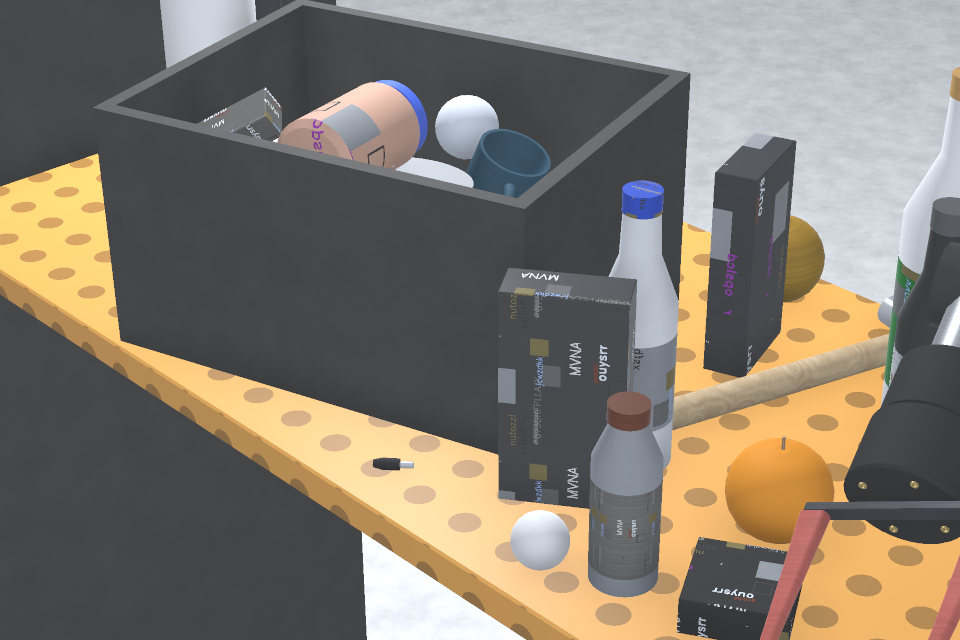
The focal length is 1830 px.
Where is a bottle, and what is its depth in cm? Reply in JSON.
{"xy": [625, 500], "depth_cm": 124.4}
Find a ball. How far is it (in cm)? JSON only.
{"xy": [540, 540], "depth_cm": 128.6}
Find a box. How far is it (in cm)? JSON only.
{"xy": [558, 378], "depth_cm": 132.6}
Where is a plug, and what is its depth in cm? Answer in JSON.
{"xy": [392, 464], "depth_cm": 141.9}
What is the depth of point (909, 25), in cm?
477.3
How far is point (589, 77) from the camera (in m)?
1.589
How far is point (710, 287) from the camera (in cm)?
151.5
